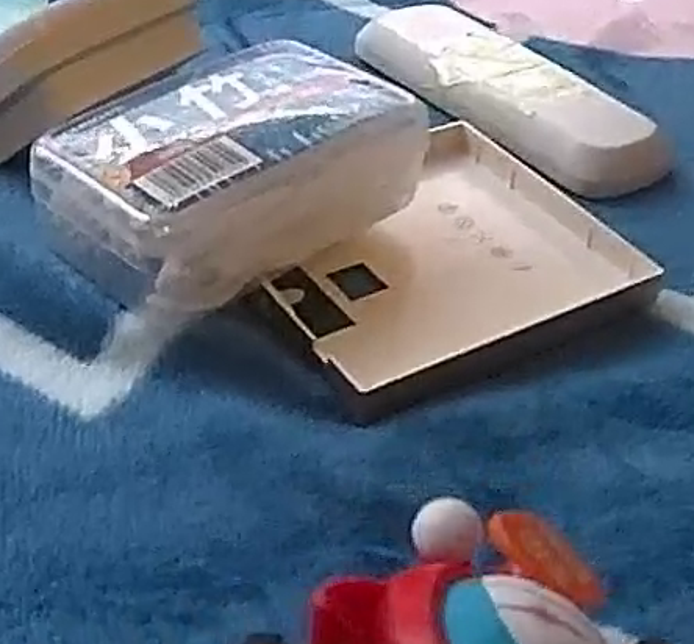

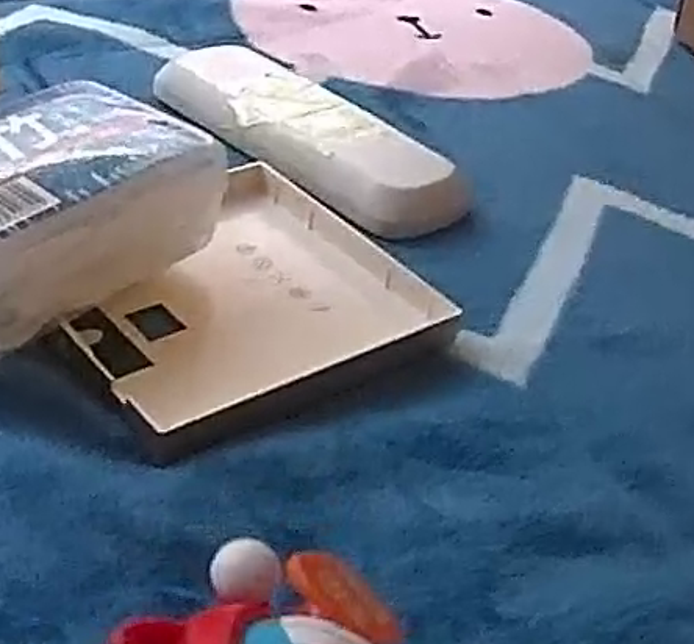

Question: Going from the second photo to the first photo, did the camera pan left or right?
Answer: left

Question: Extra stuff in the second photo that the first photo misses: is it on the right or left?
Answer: right

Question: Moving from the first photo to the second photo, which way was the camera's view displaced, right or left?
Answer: right

